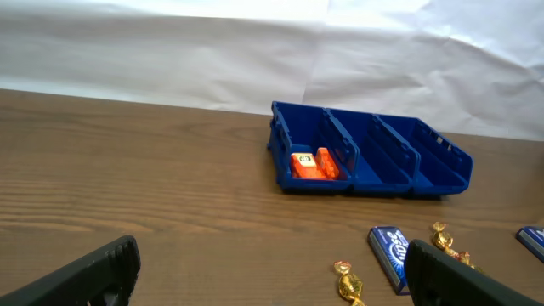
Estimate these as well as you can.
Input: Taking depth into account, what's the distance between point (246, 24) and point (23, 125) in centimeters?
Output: 41.2
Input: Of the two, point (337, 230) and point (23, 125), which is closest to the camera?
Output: point (337, 230)
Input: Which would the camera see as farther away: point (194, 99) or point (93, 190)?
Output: point (194, 99)
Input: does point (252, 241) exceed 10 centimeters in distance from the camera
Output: Yes.
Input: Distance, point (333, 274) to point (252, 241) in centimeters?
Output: 9.5
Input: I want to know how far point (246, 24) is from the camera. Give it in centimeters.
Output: 52.1
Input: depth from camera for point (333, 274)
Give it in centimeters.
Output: 29.7
